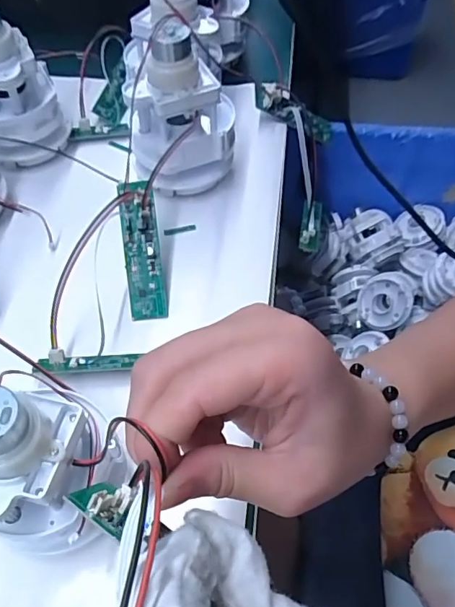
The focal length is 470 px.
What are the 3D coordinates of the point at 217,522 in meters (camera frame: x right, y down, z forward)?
(-0.003, 0.060, 0.117)

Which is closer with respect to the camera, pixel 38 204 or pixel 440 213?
pixel 38 204

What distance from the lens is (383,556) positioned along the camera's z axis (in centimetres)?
27.4

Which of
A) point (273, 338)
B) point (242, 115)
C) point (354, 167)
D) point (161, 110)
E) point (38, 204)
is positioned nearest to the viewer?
point (273, 338)

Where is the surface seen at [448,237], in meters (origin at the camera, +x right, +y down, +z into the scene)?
(0.320, -0.078, 0.765)

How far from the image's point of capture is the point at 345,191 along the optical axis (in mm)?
783

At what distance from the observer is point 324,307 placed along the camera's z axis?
69.0cm

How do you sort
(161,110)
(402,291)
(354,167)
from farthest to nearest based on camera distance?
(354,167) → (402,291) → (161,110)

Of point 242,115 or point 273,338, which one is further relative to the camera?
point 242,115

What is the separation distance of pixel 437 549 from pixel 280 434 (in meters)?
0.19

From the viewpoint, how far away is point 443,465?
0.926 ft

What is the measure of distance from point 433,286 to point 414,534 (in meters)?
0.44

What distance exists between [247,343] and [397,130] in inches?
26.65

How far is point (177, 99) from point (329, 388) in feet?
0.78

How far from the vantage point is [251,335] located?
0.15m

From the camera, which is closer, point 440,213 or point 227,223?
point 227,223

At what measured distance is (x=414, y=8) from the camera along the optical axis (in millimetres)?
1924

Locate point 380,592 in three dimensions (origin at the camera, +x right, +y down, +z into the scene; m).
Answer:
(0.096, 0.181, 0.263)

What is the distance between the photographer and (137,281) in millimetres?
298

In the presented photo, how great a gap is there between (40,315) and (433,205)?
669 millimetres

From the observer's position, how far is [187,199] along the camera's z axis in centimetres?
36.2

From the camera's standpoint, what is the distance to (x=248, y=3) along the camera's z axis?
1.497 ft

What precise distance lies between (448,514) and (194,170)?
10.89 inches
